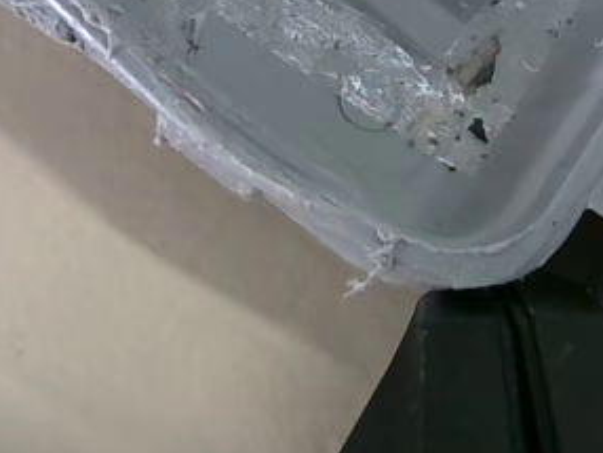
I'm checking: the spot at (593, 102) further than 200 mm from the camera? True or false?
false

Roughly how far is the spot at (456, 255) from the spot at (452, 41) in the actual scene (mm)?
35 mm

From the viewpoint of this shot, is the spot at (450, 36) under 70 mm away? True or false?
false

